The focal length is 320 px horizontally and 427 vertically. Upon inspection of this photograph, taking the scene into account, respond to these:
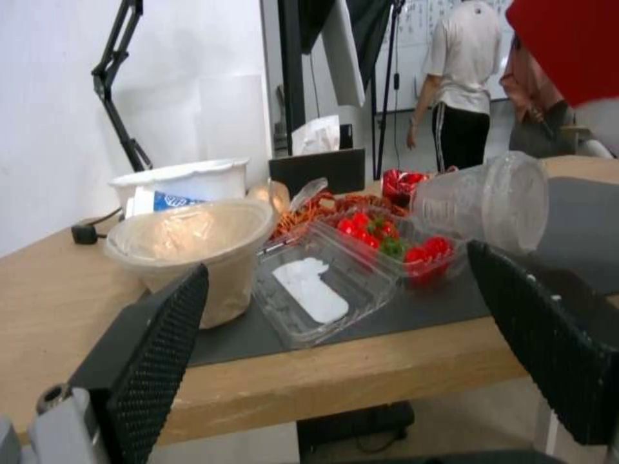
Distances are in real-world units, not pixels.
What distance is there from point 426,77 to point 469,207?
2.070 meters

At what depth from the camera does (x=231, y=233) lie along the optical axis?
14.13 inches

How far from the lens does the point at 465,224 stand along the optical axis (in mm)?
345

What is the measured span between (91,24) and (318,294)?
2.556ft

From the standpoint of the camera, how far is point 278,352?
0.241 m

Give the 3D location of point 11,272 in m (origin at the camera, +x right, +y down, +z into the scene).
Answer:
(-0.474, 0.039, 0.490)

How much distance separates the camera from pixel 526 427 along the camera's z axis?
115.1 cm

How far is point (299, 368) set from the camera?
0.733 ft

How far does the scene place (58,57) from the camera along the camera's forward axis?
71.9 centimetres

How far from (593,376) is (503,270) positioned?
0.034 m

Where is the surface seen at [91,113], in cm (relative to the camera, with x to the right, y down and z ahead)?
(-53.4, -23.0, 75.1)

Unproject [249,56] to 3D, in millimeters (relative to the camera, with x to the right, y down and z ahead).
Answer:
(-153, -338, 772)

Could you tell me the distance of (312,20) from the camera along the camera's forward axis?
1.230 metres

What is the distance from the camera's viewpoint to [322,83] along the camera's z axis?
2.636 metres

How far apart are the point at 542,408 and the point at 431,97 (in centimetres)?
162.9

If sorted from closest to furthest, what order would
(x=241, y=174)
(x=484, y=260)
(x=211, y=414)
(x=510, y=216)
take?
(x=484, y=260), (x=211, y=414), (x=510, y=216), (x=241, y=174)

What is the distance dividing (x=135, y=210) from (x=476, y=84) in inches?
88.82

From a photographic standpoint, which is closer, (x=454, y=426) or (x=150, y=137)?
(x=150, y=137)

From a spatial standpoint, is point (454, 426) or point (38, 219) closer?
point (38, 219)

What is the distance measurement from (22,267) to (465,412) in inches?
54.45

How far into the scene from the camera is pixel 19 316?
0.350m

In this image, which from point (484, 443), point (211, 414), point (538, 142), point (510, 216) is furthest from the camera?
point (538, 142)

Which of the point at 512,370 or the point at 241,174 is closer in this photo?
the point at 512,370
